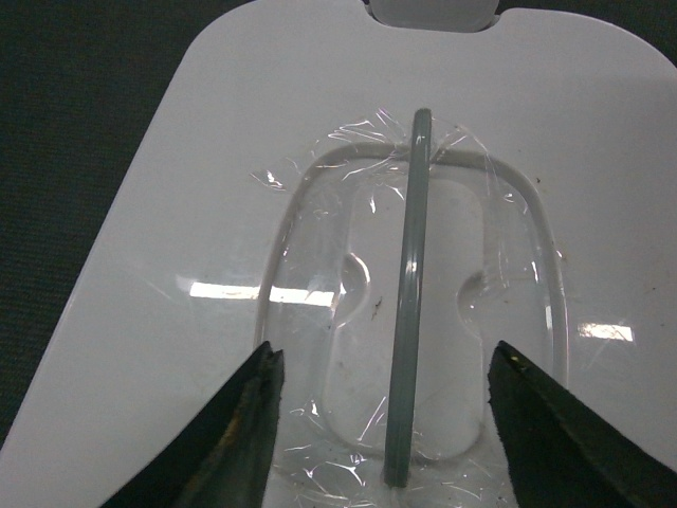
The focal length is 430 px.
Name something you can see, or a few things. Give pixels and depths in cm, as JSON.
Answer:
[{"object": "white lid", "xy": [160, 266], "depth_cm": 13.9}]

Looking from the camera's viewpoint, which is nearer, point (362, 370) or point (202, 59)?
point (362, 370)

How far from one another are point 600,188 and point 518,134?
3.5cm

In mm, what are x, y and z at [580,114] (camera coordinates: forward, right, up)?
(166, 92, 58)

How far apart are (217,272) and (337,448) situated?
2.57 inches

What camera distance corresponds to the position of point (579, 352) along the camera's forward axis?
4.92 inches

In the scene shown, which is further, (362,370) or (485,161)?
(485,161)

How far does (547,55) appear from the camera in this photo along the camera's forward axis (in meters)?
0.179

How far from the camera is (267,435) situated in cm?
8.9

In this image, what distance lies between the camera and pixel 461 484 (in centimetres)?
11.0

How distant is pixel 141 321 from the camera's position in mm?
131

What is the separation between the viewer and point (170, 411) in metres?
0.120

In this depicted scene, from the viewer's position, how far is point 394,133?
6.33 inches

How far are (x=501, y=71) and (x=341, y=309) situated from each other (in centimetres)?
12.2

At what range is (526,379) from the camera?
83 millimetres

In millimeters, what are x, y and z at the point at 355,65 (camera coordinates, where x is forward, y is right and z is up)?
(176, 4, 82)

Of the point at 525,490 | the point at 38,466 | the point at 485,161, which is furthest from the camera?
the point at 485,161

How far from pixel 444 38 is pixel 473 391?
0.479 ft
